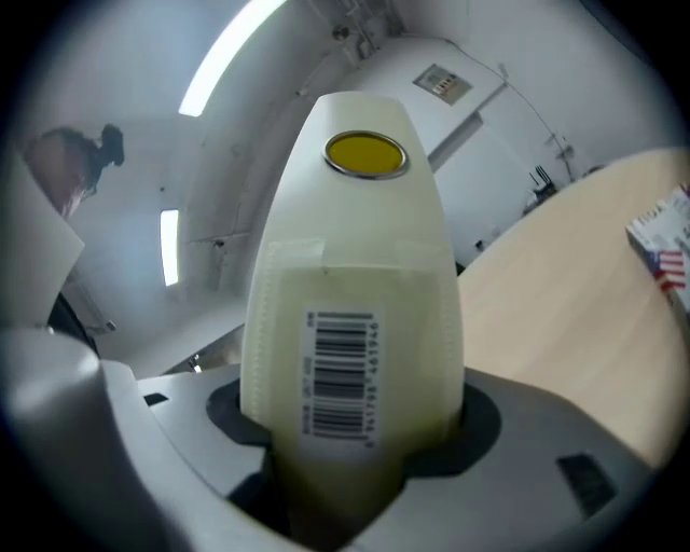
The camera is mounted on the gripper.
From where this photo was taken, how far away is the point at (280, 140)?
around 1.71 meters
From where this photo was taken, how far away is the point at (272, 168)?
around 2.00 meters
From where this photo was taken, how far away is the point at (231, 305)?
around 3.19 meters
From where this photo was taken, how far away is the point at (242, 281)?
around 3.24 meters
